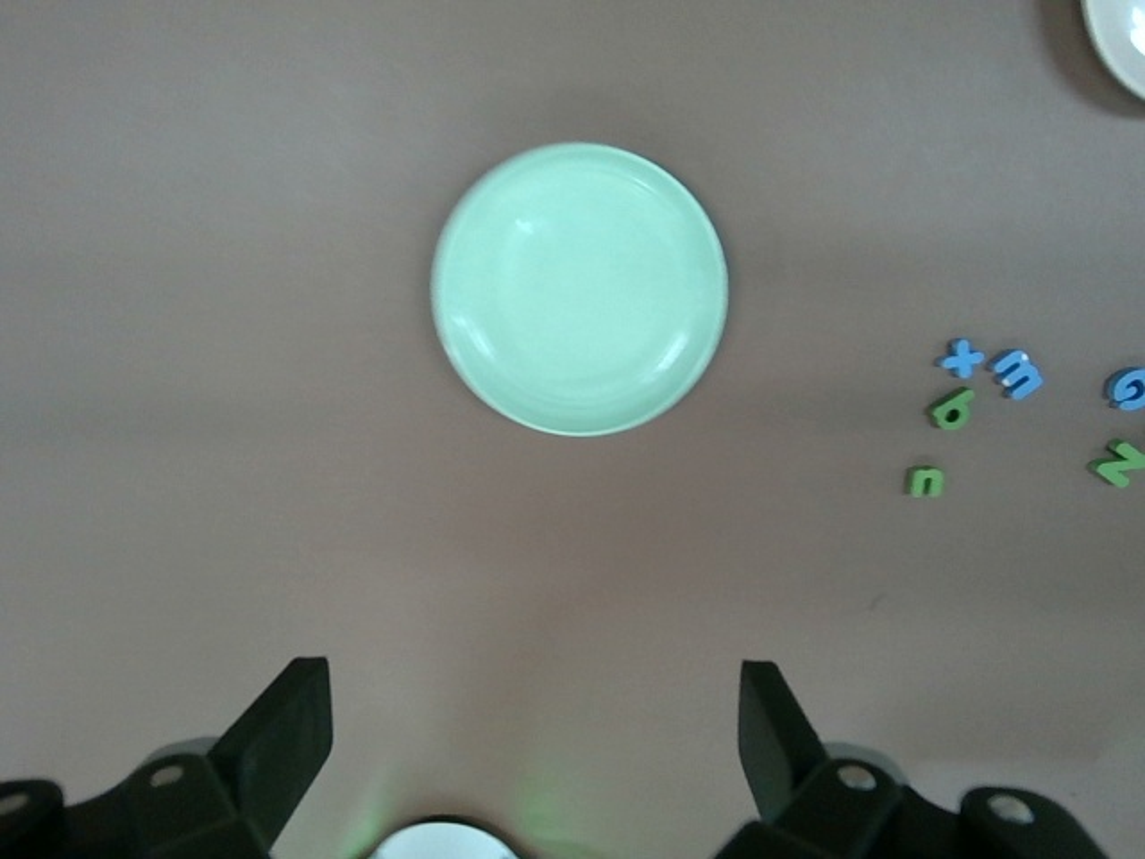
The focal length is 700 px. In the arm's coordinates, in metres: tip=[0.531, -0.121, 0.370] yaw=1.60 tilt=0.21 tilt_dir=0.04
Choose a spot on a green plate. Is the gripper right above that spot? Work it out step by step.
Green plate: at (582, 272)
Where the gripper would land: (562, 372)
Offset right in the image ≈ 0.016 m
Offset up in the image ≈ 0.073 m
Image right, in the arm's axes = (cos(yaw), sin(yaw)) = (cos(1.60), sin(1.60)) = (-0.029, 1.000)
Image up, in the arm's axes = (-sin(yaw), cos(yaw)) = (-1.000, -0.029)
Move = offset right · image right + offset up · image up = 0.016 · (-0.029, 1.000) + 0.073 · (-1.000, -0.029) = (-0.073, 0.014) m
Target = tip + move = (0.531, -0.121) + (-0.073, 0.014) = (0.458, -0.107) m
Distance to move = √((-0.073)² + 0.014²) = 0.074 m
Lined up (within 0.02 m)? 0.074 ≥ 0.02, so no
